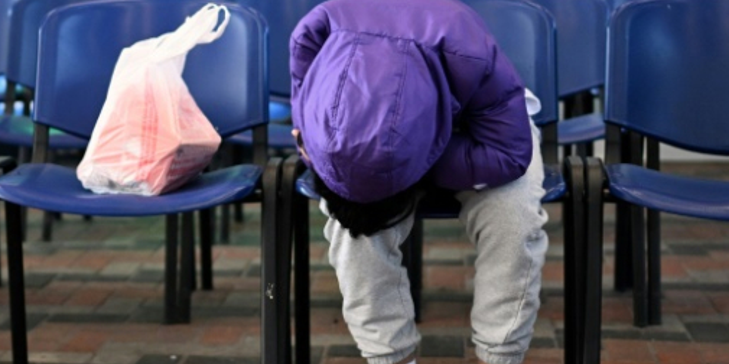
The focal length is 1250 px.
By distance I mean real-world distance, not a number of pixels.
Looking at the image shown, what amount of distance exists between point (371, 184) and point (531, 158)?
38 centimetres

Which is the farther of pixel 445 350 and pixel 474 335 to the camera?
pixel 445 350

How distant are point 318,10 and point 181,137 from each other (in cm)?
51

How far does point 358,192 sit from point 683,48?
3.46 ft

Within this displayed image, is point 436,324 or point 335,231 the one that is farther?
point 436,324

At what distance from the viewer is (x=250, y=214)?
494 cm

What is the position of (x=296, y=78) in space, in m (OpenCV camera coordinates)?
(-0.12, -0.18, 2.20)

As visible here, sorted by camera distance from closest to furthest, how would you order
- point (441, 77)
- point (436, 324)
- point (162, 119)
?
1. point (441, 77)
2. point (162, 119)
3. point (436, 324)

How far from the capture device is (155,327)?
3172 mm

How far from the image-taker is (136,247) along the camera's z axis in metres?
4.20

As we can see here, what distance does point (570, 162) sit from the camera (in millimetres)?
2377

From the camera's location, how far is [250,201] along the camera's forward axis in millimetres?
2438

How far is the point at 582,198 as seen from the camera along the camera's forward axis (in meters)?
2.32

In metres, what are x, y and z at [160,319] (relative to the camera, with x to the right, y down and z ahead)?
(-0.53, 0.36, 3.24)

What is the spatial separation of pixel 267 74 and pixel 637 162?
92cm

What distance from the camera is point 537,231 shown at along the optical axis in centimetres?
226

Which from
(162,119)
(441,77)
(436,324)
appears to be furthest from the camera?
(436,324)

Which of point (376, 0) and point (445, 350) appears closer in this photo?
point (376, 0)

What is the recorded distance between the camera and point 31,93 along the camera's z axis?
4128mm

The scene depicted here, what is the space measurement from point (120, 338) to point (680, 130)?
55.7 inches

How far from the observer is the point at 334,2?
7.08ft

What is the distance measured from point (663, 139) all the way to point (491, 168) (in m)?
0.73

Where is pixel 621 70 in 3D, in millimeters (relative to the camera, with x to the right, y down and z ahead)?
(556, -242, 2719)
